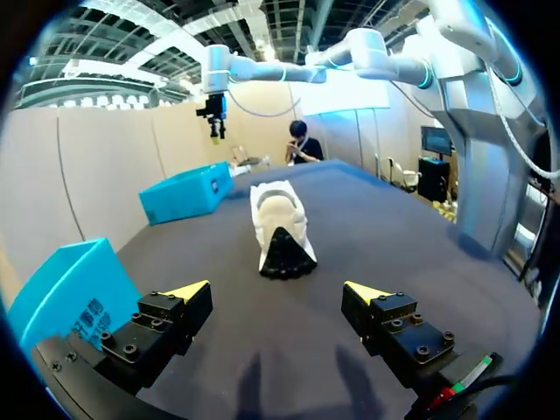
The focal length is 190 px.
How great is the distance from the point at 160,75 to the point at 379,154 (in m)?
5.757

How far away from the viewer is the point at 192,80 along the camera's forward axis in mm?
3894

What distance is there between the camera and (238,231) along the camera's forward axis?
452 millimetres

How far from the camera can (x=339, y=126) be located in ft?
6.839

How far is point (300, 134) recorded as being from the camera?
1929mm

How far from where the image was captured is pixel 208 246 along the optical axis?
406 mm

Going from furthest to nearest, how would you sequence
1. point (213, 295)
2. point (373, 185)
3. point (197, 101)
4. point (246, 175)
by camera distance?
point (197, 101), point (246, 175), point (373, 185), point (213, 295)

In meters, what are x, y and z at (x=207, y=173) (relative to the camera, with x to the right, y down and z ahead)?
(-0.255, -0.147, 0.626)

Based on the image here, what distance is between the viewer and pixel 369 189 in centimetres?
56.2

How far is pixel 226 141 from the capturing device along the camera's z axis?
2.574m

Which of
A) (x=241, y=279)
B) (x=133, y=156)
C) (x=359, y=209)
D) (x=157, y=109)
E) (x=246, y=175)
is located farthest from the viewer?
(x=157, y=109)

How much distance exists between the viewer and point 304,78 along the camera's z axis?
0.683 m

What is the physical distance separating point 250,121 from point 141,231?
7.392ft

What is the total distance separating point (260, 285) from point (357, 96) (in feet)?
6.711

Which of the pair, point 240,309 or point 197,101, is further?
point 197,101

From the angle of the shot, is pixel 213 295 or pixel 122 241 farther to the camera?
pixel 122 241

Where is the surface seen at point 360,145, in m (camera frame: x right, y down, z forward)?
(1.060, -0.891, 2.123)

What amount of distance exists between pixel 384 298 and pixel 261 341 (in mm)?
167

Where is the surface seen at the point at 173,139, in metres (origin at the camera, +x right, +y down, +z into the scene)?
(-1.542, -1.102, 2.257)

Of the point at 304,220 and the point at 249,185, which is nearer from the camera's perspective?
the point at 304,220

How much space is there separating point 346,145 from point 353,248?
2.223 m

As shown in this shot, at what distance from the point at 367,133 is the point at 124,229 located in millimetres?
3105

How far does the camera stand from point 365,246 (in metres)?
0.307
